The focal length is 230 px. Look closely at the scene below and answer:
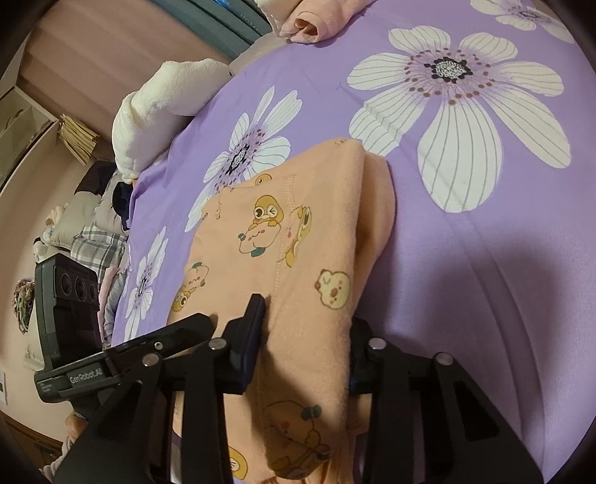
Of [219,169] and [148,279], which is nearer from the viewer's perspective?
[219,169]

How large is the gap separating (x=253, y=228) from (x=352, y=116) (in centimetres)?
13.0

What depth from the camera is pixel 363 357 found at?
2.93 inches

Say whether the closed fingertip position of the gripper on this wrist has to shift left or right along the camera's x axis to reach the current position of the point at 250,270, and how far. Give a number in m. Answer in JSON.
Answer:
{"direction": "left", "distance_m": 0.031}

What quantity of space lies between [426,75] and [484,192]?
0.131 meters

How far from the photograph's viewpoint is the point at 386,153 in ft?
0.445

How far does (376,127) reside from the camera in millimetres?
151

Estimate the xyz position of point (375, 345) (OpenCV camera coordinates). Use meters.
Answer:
(0.029, 0.038, 0.076)

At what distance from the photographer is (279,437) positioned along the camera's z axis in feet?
0.231

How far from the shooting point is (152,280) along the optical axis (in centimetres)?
35.2

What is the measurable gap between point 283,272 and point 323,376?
0.058 meters

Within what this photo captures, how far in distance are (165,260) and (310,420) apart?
355 millimetres

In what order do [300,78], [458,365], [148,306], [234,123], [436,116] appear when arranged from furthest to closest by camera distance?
[234,123] > [148,306] > [300,78] > [436,116] > [458,365]

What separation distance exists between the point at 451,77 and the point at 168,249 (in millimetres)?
443

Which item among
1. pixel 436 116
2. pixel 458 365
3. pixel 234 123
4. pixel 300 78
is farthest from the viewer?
pixel 234 123

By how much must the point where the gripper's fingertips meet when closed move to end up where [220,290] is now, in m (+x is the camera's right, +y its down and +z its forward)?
(-0.056, -0.004, 0.021)

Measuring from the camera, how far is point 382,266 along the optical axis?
0.358 ft

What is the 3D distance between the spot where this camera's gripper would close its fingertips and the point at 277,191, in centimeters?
7.9

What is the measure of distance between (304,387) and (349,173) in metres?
0.098

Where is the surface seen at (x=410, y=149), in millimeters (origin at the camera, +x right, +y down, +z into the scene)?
(70, -60, 123)

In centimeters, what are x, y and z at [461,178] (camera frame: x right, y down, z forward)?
(8.6, -3.5, 9.5)

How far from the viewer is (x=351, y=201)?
102 millimetres

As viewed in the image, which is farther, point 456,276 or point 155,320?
point 155,320

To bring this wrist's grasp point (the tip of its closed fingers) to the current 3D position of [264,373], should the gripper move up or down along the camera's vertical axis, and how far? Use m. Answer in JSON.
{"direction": "down", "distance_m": 0.020}

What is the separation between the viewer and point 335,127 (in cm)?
18.8

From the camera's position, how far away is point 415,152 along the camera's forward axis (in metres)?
0.120

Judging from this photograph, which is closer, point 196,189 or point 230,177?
point 230,177
